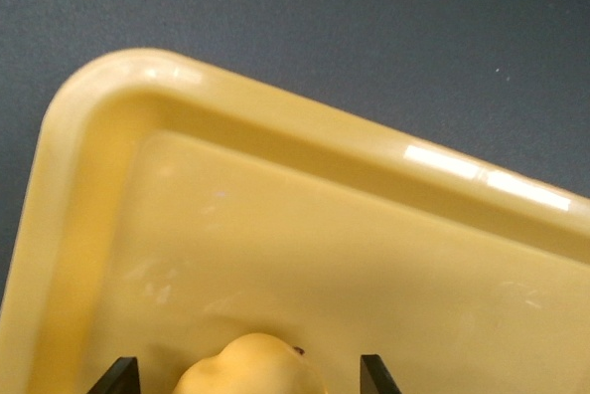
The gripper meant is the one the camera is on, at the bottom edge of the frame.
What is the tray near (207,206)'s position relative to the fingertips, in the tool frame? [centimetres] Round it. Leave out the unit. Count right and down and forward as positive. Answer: -2, -7, 1
